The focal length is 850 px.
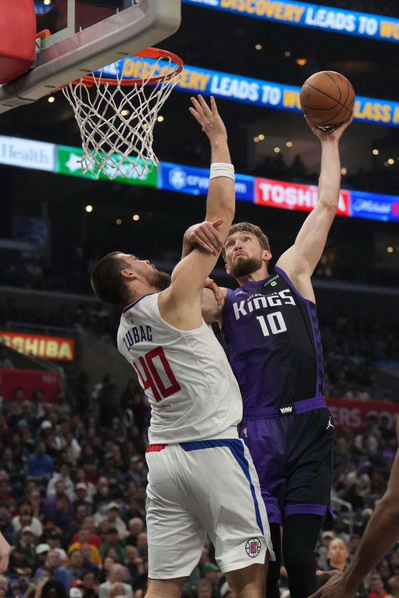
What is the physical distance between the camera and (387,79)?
3119 centimetres

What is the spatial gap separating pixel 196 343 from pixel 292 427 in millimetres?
771

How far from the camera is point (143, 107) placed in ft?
18.4

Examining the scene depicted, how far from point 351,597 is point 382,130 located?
1219 inches

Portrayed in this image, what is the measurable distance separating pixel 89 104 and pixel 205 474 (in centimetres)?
318

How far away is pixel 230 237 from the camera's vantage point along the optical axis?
16.1ft

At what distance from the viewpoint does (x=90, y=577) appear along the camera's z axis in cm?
891

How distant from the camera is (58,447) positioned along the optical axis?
1405 cm

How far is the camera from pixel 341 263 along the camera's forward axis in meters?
33.0

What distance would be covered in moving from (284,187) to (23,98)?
2117 centimetres

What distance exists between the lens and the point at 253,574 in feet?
12.9

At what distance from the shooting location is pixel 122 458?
14609 millimetres

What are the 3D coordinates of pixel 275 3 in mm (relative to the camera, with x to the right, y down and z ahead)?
(2253, -8782, 25344)

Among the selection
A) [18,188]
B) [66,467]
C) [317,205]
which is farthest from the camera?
[18,188]

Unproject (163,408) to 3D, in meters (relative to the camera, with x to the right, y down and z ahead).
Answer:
(-0.17, 0.53, 4.17)

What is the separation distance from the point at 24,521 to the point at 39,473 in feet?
8.62

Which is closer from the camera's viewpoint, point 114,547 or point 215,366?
point 215,366

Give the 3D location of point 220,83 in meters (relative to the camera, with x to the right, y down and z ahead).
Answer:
(0.60, -6.22, 24.58)

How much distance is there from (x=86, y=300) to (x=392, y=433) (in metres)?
10.2

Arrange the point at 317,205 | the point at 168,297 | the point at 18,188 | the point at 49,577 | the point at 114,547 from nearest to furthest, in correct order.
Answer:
1. the point at 168,297
2. the point at 317,205
3. the point at 49,577
4. the point at 114,547
5. the point at 18,188

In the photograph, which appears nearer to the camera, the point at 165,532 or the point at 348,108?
the point at 165,532

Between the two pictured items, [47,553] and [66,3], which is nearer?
[66,3]

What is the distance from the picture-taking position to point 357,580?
9.31 ft
